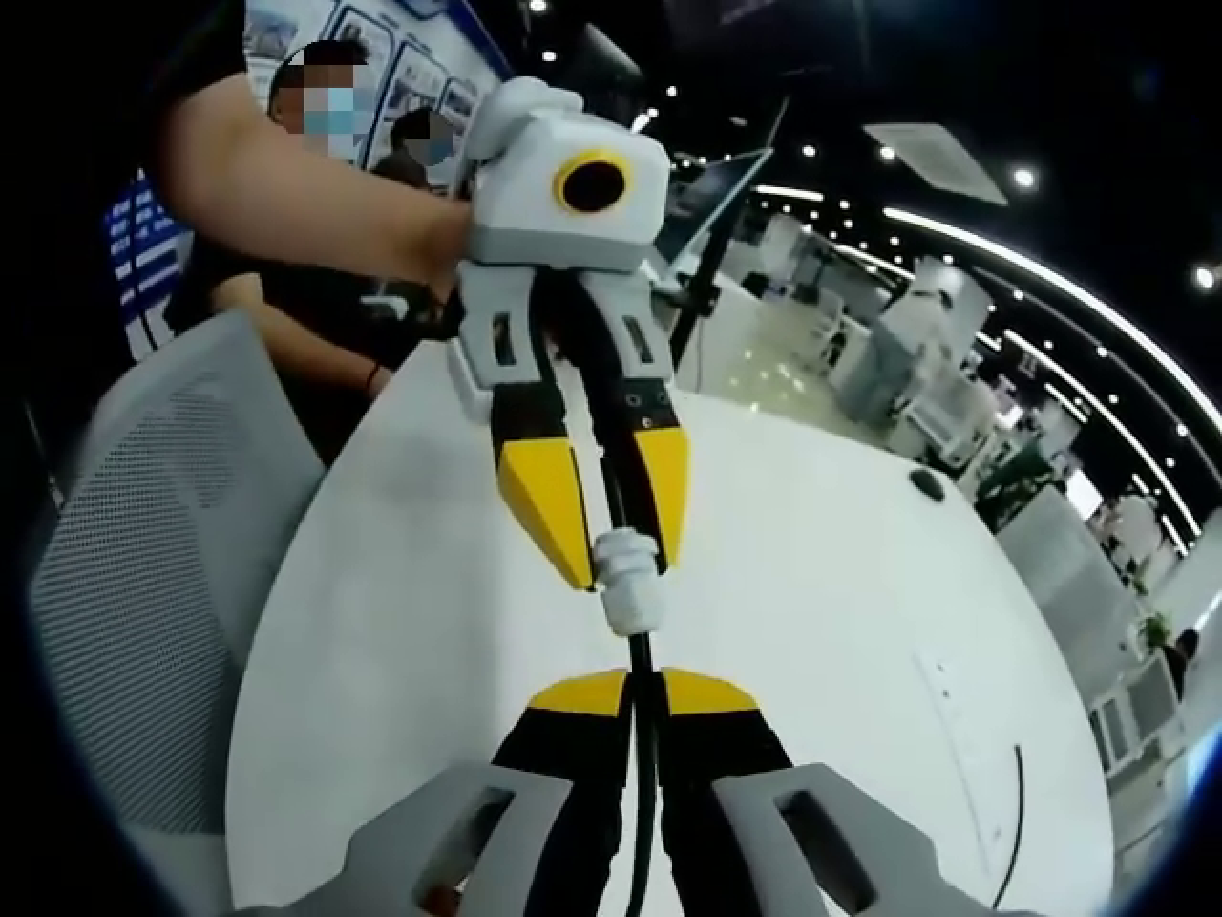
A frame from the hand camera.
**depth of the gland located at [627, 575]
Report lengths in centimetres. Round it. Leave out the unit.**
11

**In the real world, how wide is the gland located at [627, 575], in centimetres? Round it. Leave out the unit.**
2

